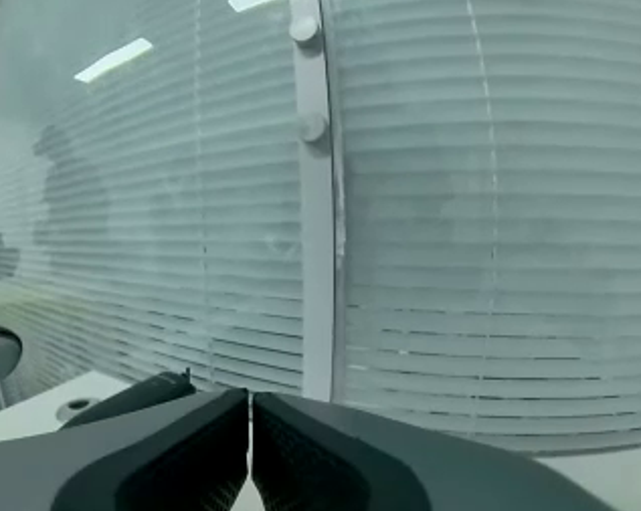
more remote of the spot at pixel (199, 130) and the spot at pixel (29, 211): the spot at pixel (29, 211)
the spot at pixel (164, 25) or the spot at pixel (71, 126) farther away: the spot at pixel (71, 126)
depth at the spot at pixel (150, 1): 33.0 cm
